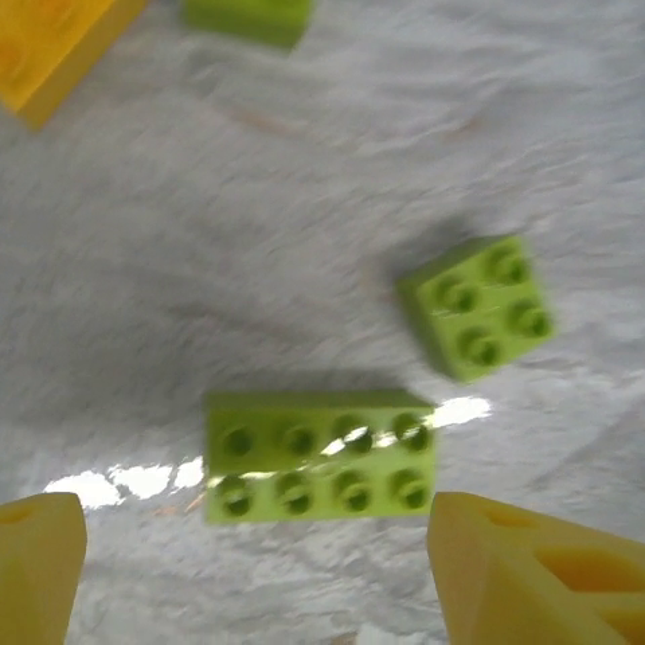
1. Is the lime green plastic brick at (290, 456) further than 0.44 inches from the axis the gripper points along?
Yes
2. The location of the lime green plastic brick at (290, 456): how do I move the long lime green lego at (276, 23) there, using the camera's left/right, up/down and forward/back? (in inches) A rough figure will do.
0 to the right; 4 down; 0 forward
